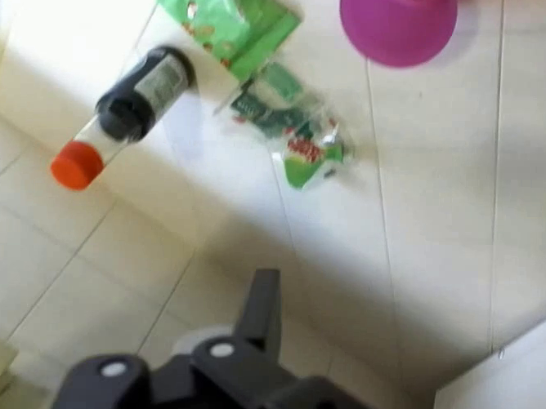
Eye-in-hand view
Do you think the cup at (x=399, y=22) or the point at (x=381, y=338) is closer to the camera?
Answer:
The cup at (x=399, y=22).
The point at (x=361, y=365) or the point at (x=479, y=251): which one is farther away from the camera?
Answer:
The point at (x=361, y=365).
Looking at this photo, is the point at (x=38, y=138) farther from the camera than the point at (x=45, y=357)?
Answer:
Yes.
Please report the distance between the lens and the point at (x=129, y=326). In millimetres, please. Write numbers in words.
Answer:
Six hundred forty-three millimetres.
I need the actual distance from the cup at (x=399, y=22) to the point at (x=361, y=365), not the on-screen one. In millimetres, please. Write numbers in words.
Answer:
Four hundred ninety-seven millimetres.
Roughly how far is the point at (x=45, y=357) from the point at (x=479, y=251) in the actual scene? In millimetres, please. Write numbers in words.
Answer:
Four hundred thirty-three millimetres.
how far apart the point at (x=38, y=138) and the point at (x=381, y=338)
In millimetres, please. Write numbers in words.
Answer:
Four hundred sixty-one millimetres.
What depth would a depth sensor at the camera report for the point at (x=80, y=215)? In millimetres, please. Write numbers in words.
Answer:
Six hundred eighty-one millimetres.
